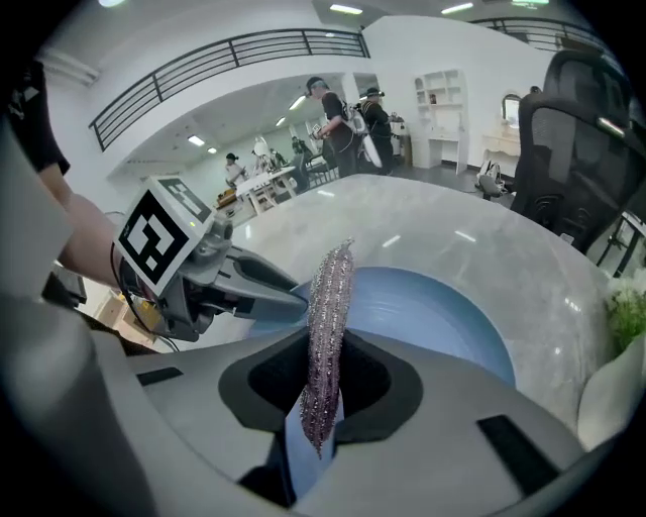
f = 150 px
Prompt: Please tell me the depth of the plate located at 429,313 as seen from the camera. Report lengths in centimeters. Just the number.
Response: 13.4

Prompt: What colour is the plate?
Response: Blue

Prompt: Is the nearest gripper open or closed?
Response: Closed on a glittery object

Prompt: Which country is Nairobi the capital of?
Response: Kenya

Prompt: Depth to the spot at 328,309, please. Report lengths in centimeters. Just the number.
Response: 9.1

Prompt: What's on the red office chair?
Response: The office chair is black, not red

